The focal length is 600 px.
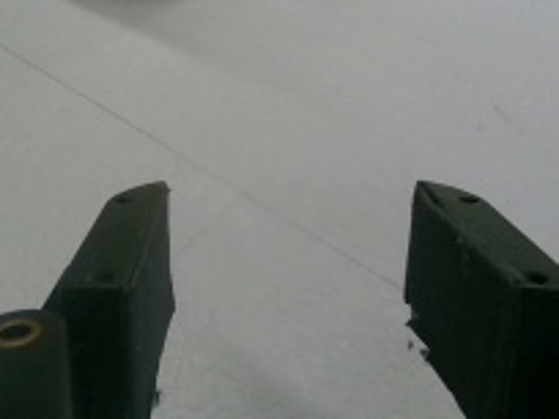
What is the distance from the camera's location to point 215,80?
0.740ft

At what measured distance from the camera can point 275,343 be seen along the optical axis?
15.6 cm

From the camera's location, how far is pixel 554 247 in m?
0.178

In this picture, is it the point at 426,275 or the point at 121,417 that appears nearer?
the point at 121,417

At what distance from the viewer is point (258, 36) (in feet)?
0.801

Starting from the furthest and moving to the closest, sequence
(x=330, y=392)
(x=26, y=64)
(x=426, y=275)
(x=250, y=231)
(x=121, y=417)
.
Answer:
(x=26, y=64) → (x=250, y=231) → (x=330, y=392) → (x=426, y=275) → (x=121, y=417)

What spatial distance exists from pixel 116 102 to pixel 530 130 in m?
0.147

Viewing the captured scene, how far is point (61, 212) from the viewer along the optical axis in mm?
183

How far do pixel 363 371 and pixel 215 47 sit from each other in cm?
14.6

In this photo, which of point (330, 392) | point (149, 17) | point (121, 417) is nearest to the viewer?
point (121, 417)

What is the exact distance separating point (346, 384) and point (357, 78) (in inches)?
4.79

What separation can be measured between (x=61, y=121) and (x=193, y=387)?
0.373 feet

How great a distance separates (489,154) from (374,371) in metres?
0.089

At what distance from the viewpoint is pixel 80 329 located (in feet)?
0.236

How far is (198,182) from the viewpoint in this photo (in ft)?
0.629

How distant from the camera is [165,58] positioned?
0.768ft

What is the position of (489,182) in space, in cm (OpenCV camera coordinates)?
(6.6, -0.9, 19.4)

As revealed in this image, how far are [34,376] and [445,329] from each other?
0.192ft

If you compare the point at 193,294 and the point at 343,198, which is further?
the point at 343,198

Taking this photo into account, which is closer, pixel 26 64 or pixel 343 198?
pixel 343 198

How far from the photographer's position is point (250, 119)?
211 mm

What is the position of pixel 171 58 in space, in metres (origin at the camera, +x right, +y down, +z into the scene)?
(-0.043, -0.060, 0.234)

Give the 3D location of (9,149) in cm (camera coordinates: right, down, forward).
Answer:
(-9.4, -2.1, 20.1)
